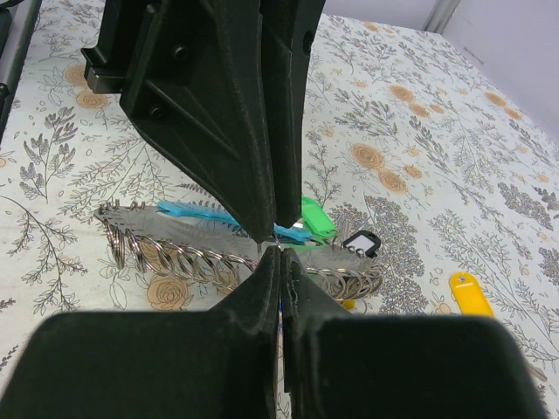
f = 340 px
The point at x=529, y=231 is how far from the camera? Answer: about 0.366 meters
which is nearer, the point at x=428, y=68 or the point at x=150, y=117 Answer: the point at x=150, y=117
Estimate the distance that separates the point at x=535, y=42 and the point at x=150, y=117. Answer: about 0.684 meters
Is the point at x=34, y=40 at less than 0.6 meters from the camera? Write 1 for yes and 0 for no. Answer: 1
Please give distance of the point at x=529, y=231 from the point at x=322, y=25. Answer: about 0.448 meters
